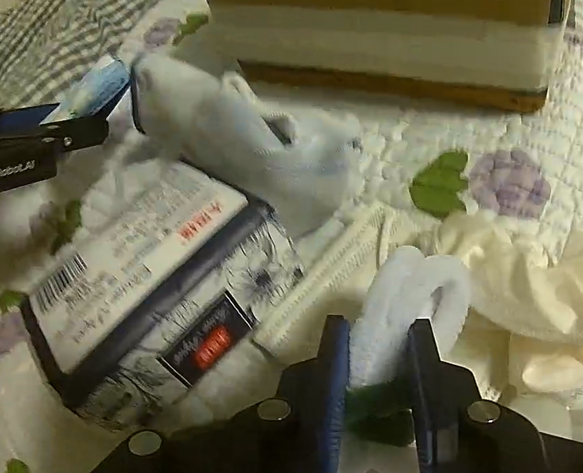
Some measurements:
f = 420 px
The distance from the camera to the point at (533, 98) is 196 millimetres.
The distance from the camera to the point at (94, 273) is 161 millimetres.
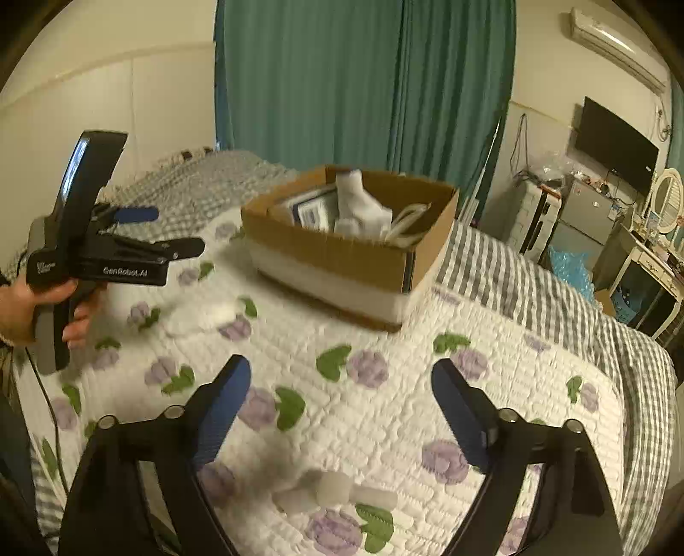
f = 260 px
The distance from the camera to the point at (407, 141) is 1918 millimetres.
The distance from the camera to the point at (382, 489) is 164 millimetres.
